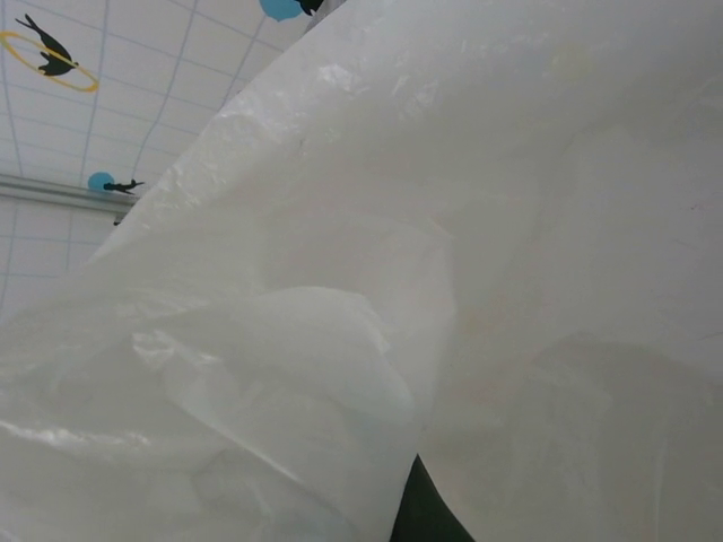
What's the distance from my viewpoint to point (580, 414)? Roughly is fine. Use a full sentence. The estimated depth of point (580, 414) from the camera is 8 inches.
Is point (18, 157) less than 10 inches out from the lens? No
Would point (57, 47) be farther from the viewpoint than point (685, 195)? Yes
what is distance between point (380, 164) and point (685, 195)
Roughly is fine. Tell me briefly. The estimated distance from point (685, 195) to point (380, 164) is 5 inches.
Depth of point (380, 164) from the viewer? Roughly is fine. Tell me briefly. The camera is separated from point (380, 164) by 8 inches.
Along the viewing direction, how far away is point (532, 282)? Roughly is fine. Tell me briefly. Point (532, 282) sits 9 inches from the camera.
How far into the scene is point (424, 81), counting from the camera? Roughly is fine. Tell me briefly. The scene depth at point (424, 81) is 8 inches.
